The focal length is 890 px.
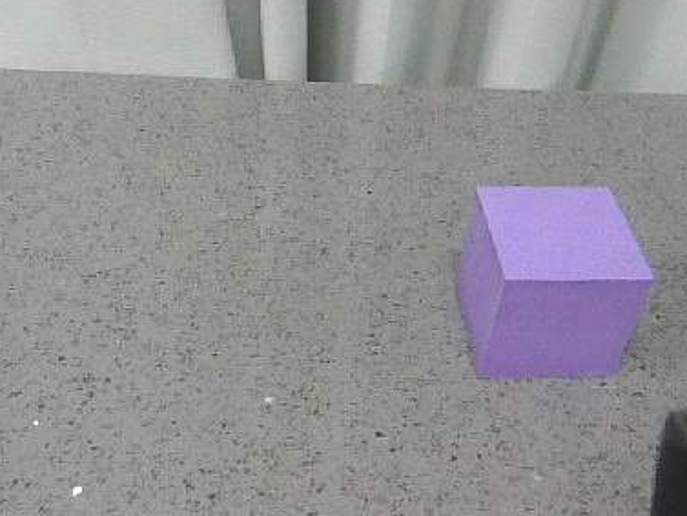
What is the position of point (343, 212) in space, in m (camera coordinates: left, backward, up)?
(0.000, -0.474, 0.024)

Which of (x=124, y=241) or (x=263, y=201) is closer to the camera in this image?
(x=124, y=241)

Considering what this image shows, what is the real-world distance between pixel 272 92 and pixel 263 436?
0.26 metres

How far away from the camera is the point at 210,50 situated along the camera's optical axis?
1.833 feet

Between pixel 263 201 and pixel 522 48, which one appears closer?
pixel 263 201

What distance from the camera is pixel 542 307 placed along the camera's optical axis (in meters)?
0.36

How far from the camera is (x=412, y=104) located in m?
0.56

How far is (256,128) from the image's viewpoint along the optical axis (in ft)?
1.73

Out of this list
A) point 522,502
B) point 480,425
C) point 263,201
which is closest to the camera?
point 522,502

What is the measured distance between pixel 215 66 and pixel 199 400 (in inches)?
10.41

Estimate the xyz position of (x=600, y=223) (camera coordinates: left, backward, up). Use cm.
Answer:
(-10.9, -38.5, 1.5)

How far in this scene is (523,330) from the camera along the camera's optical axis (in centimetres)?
37.4

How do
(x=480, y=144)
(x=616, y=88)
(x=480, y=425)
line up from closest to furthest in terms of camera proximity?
1. (x=480, y=425)
2. (x=480, y=144)
3. (x=616, y=88)

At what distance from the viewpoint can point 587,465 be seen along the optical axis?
0.36 meters

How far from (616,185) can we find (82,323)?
0.984 feet

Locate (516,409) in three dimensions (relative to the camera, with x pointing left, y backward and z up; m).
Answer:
(-0.073, -0.380, -0.064)

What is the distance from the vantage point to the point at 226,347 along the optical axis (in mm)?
397

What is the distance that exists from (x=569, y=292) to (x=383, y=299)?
0.319 ft

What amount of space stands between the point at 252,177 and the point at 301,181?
2.7 cm

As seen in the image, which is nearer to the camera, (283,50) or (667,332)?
(667,332)

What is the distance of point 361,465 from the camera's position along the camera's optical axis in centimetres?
35.4

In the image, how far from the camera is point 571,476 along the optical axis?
35.6cm

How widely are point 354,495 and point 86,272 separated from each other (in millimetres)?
175
